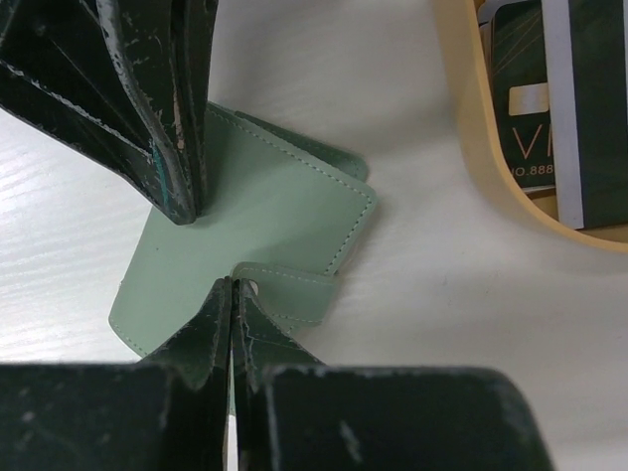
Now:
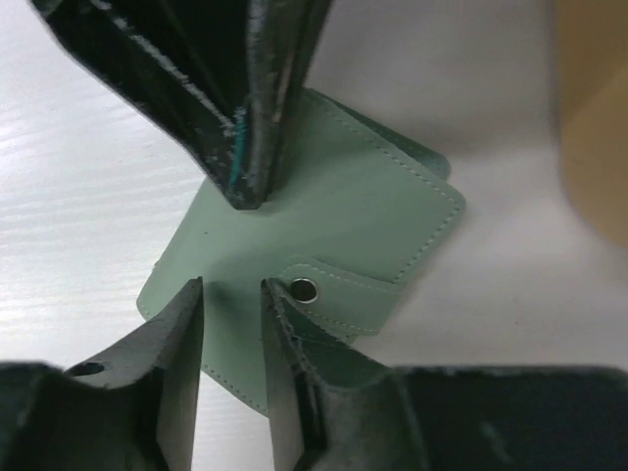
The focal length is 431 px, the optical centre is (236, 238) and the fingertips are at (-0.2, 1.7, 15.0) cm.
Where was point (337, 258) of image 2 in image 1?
[273, 258]
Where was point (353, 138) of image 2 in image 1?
[271, 150]
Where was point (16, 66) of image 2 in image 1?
out of view
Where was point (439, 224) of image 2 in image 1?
[356, 217]
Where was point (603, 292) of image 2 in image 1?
[519, 268]
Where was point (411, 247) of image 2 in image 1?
[336, 241]
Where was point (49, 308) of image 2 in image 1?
[37, 331]
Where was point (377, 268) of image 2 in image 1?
[309, 263]
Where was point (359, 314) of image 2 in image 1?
[301, 308]
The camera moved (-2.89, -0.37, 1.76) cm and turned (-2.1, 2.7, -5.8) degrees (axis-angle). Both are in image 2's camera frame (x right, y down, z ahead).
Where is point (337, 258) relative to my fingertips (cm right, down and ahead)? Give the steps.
In image 1: (273, 258)
Lens distortion: small
With the camera's turn undone = (273, 258) rotated by (2.1, -2.7, 5.8) degrees = (251, 245)
Shift in x = 251 - 337 = -86 px
Pixels from centre = 251 - 236 = 15 px
Depth = (focal length * move right - pixels from centre * move ahead) / shift = (431 * (-2.89) - 15 * 1.76) / (-86) = (-1245.59 - 26.4) / (-86) = -1271.99 / (-86) = 14.8 cm
Right of the camera = (x - centre x) * depth / focal length = (337 - 236) * 14.8 / 431 = 3.5 cm
Down from the camera = (y - centre y) * depth / focal length = (258 - 238) * 14.8 / 431 = 0.7 cm
Offset = (right, down, depth) - fingertips = (3.5, 0.7, 14.8) - (-0.2, 1.7, 15.0) = (3.7, -1.0, -0.2) cm
Is that point where the fingertips would close? maybe
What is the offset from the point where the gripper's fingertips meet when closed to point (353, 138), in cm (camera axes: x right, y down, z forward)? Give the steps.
In image 1: (271, 150)
Lens distortion: small
With the camera's turn undone = (271, 150) rotated by (2.1, -2.7, 5.8) degrees = (260, 137)
Shift in x = 260 - 353 = -93 px
Pixels from centre = 260 - 236 = 24 px
Depth = (focal length * move right - pixels from centre * move ahead) / shift = (431 * (-2.89) - 24 * 1.76) / (-93) = (-1245.59 - 42.24) / (-93) = -1287.83 / (-93) = 13.8 cm
Right of the camera = (x - centre x) * depth / focal length = (353 - 236) * 13.8 / 431 = 3.7 cm
Down from the camera = (y - centre y) * depth / focal length = (138 - 238) * 13.8 / 431 = -3.2 cm
Offset = (right, down, depth) - fingertips = (3.7, -3.2, 13.8) - (-0.2, 1.7, 15.0) = (3.9, -4.9, -1.2) cm
Is that point where the fingertips would close? no
